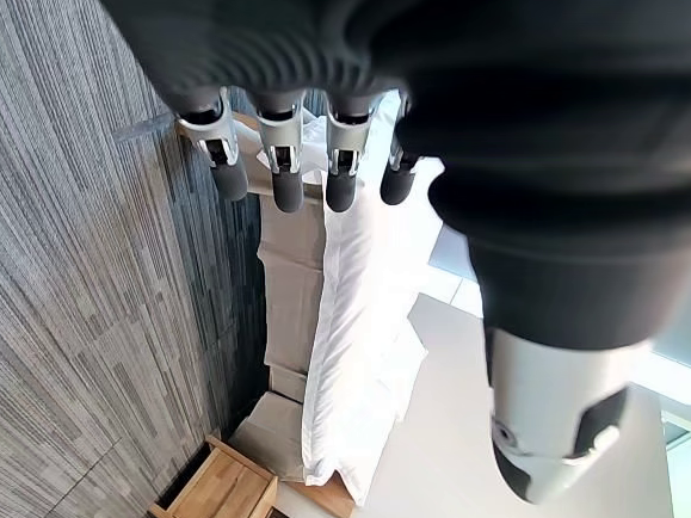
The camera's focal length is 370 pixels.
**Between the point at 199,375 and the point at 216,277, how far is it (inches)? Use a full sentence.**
The 3D distance between the point at 216,277 and the point at 199,375 comes to 14.4 inches.

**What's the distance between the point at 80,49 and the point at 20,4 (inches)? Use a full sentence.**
The vector from the point at 80,49 to the point at 20,4 has a length of 3.7 inches.

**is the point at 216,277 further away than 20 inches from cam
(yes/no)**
Yes

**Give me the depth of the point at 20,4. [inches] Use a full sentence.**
The picture puts the point at 20,4 at a depth of 21.4 inches.

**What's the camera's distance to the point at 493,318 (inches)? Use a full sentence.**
The range from the camera to the point at 493,318 is 3.5 inches.

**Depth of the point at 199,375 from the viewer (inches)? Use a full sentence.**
The point at 199,375 lies at roughly 48.2 inches from the camera.

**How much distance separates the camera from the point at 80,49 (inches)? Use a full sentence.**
The point at 80,49 has a depth from the camera of 24.8 inches.

